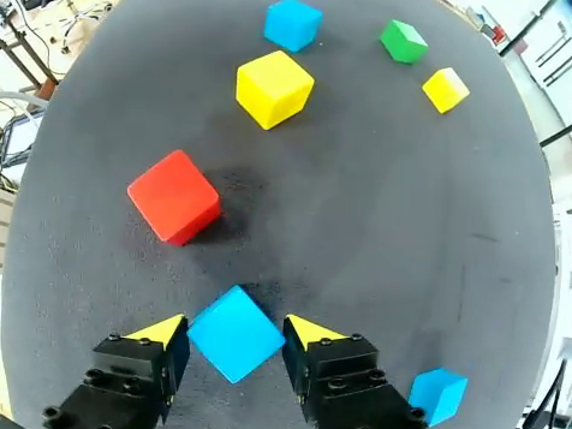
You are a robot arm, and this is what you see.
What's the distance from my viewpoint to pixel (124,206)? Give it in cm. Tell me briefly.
Looks like 11.6 cm.

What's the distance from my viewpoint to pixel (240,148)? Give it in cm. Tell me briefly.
Looks like 13.7 cm.

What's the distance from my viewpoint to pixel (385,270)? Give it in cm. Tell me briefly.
Looks like 14.1 cm.

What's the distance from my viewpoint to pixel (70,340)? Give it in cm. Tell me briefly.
Looks like 9.2 cm.

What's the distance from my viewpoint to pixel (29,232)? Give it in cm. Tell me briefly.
Looks like 9.7 cm.

